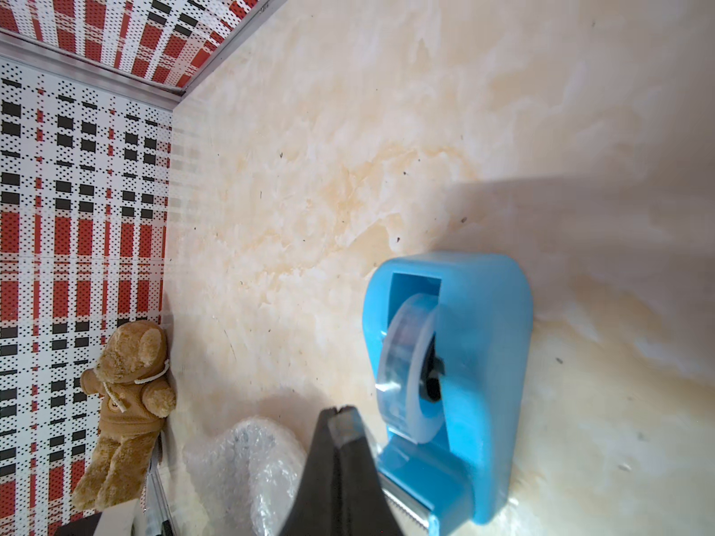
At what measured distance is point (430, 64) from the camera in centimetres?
16.4

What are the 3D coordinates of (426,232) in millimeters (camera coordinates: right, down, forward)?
(36, -18, 162)

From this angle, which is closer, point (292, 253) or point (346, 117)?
point (346, 117)

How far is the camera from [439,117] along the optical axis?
0.159 metres

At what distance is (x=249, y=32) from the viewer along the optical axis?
0.347 meters

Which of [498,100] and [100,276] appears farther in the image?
[100,276]

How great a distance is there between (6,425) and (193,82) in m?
0.697

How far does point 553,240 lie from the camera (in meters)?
0.123

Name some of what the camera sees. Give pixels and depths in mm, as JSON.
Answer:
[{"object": "blue tape dispenser", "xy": [484, 347], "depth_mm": 95}]

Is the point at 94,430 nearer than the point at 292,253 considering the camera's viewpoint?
No

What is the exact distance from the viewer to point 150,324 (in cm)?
55.9

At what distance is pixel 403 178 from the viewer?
6.86 inches

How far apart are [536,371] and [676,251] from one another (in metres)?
0.057

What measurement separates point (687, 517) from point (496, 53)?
0.168 meters

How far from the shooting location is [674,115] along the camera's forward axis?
0.102 meters

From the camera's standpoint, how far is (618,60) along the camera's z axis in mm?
111

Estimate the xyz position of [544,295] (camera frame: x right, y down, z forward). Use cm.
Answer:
(7.3, 1.0, 12.4)

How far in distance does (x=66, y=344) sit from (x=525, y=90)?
2.715 ft
